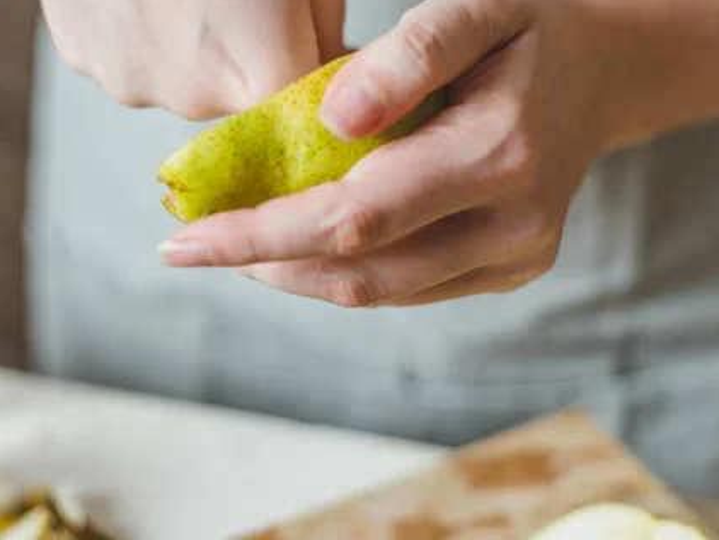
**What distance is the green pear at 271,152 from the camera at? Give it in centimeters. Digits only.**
51.6

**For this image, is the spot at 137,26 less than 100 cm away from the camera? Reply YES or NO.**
YES

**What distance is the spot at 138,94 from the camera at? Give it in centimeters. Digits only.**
53.9

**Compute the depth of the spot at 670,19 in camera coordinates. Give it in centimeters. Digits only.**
63.0

